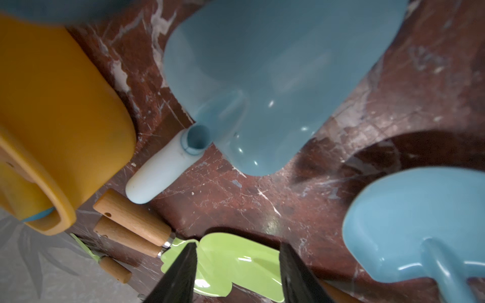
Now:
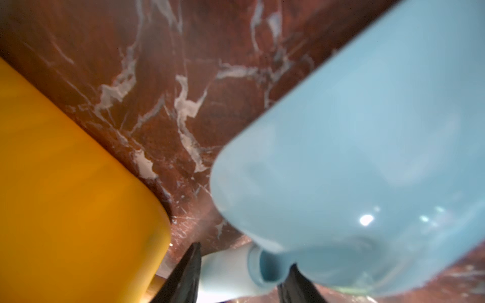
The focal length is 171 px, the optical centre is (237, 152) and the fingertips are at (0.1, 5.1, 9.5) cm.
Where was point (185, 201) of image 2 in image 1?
[150, 117]
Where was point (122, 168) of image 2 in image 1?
[100, 75]
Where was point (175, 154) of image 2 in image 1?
[147, 68]
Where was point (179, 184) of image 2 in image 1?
[147, 99]
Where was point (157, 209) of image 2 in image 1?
[126, 116]
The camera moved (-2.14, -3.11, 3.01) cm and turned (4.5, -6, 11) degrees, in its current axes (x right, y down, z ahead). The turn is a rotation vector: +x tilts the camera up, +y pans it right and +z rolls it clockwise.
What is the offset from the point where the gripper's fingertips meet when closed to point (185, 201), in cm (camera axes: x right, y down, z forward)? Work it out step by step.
In image 1: (150, 117)
Lens distortion: small, but non-square pixels can throw off triangulation
Estimated depth ≈ 10.6 cm
Right of the camera ≈ -3.3 cm
Down from the camera ≈ 2.9 cm
Offset = (right, down, depth) - fingertips = (-3.3, 2.9, 10.6) - (0.1, 5.1, 9.5) = (-3.4, -2.2, 1.1) cm
Between the fingers? no
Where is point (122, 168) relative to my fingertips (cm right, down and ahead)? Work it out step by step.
In image 1: (100, 75)
Lens distortion: small, but non-square pixels can throw off triangulation
Estimated depth ≈ 10.0 cm
Right of the camera = (x - centre x) * depth / focal length = (122 - 237) * 10.0 / 171 = -6.7 cm
Down from the camera = (y - centre y) * depth / focal length = (168 - 152) * 10.0 / 171 = 0.9 cm
Offset = (right, down, depth) - fingertips = (-6.7, 0.9, 10.0) - (0.1, 5.1, 9.5) = (-6.8, -4.2, 0.5) cm
Between the fingers? no
